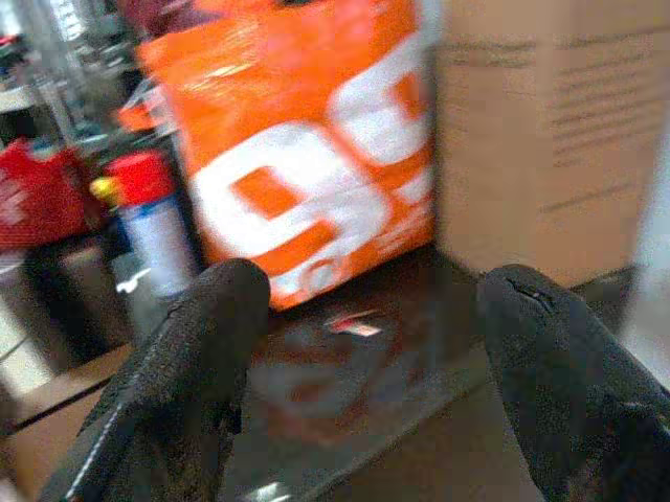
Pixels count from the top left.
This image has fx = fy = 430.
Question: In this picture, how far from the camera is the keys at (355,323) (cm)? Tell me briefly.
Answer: From the lens, the keys at (355,323) is about 47.5 centimetres away.

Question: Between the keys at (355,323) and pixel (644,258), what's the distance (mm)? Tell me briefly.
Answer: A straight line from the keys at (355,323) to pixel (644,258) would be 379 millimetres long.

